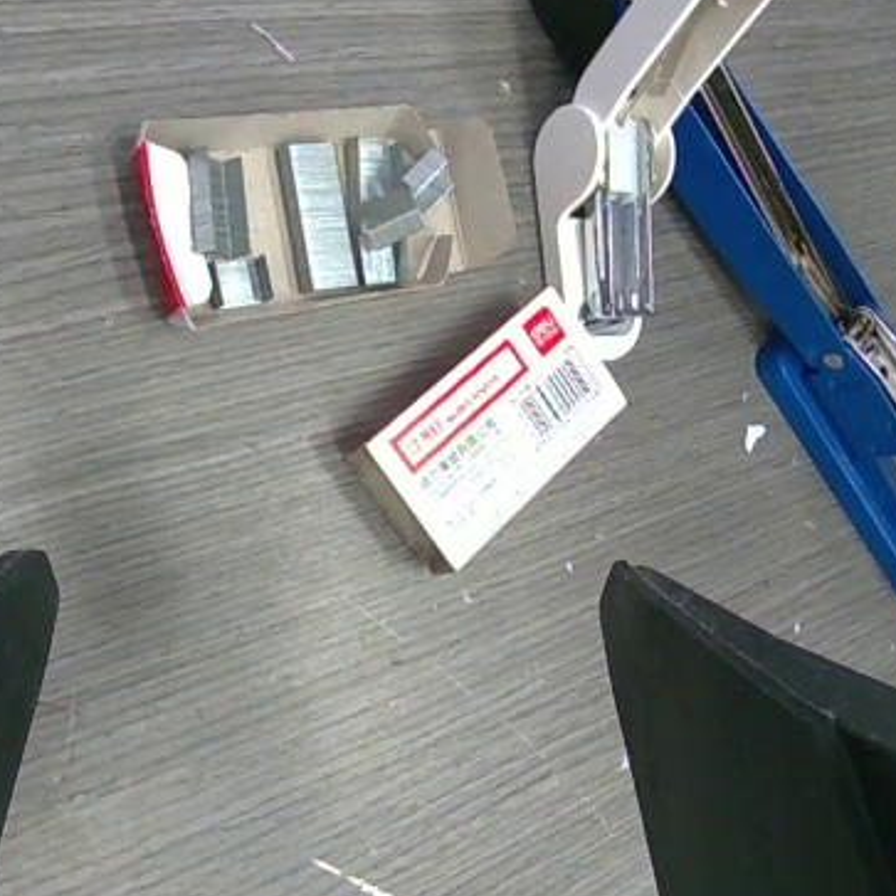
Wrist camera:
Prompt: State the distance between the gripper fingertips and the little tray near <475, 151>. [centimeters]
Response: around 13.6 cm

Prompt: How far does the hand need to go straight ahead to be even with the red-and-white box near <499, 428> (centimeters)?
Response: around 7.4 cm

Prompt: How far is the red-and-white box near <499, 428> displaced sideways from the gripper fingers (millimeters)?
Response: 41 mm to the right

